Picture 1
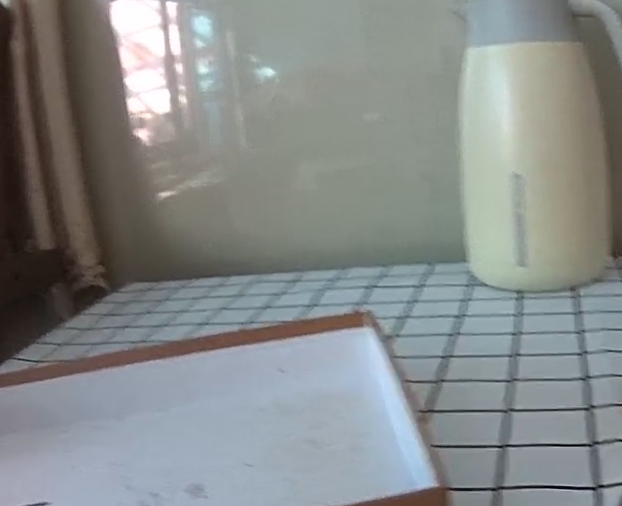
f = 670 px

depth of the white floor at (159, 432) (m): 0.404
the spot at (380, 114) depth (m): 0.716
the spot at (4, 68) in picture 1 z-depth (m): 0.778
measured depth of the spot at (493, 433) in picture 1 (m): 0.347
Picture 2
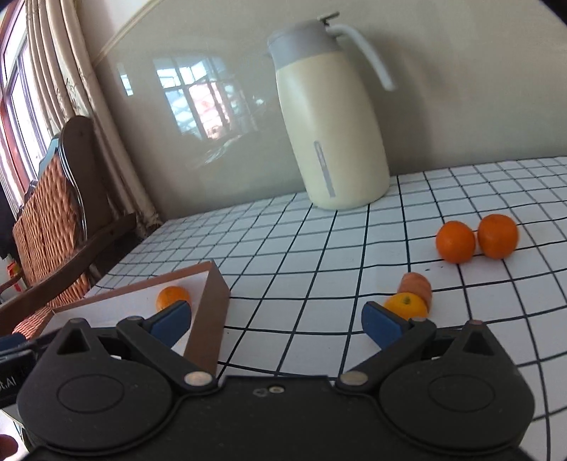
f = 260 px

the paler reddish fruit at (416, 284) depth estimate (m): 0.169
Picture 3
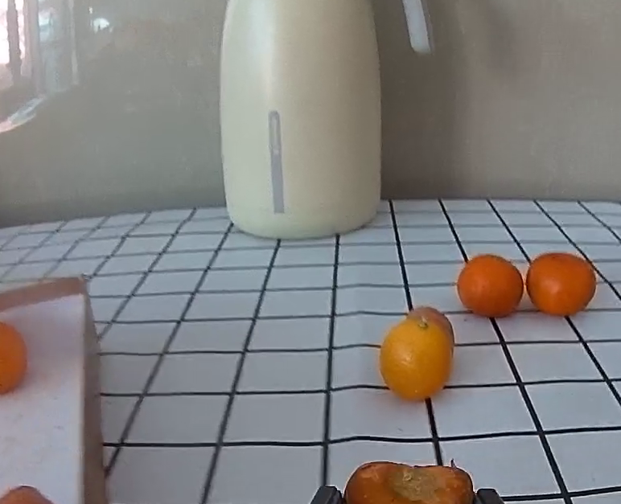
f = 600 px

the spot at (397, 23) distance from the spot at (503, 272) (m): 0.325
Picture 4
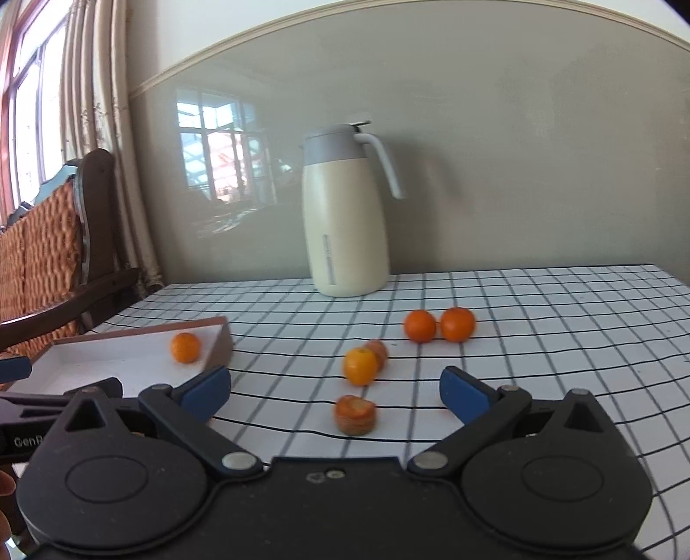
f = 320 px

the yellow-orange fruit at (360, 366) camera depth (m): 0.292
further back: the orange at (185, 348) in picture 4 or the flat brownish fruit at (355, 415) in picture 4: orange
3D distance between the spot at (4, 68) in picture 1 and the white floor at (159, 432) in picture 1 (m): 0.598
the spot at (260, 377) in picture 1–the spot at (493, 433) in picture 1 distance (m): 0.159
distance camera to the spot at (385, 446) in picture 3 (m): 0.245
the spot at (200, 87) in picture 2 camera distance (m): 0.484
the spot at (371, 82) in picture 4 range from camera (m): 0.538
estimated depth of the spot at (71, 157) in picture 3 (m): 0.629
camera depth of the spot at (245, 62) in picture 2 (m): 0.426
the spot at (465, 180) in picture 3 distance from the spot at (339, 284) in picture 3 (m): 0.260
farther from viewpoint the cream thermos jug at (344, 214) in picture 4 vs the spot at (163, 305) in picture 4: spot at (163, 305) in picture 4
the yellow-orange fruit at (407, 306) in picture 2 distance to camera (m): 0.148
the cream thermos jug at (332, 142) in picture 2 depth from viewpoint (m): 0.322
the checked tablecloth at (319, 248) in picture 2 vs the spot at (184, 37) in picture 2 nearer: checked tablecloth at (319, 248) in picture 2
